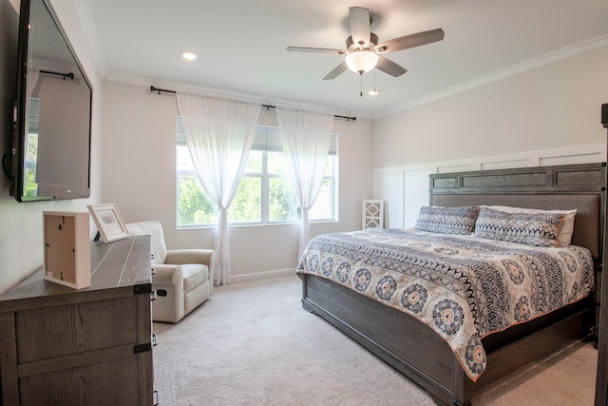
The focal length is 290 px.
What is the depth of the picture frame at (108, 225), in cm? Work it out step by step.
Edges: (100, 203), (117, 240)
Actual size ~ 29.0 cm
Size in the image = sqrt((117 - 100)**2 + (240 - 203)**2) = 41 px
Depth = focal length * actual size / size in the image = 290 * 29.0 / 41 = 205.1 cm
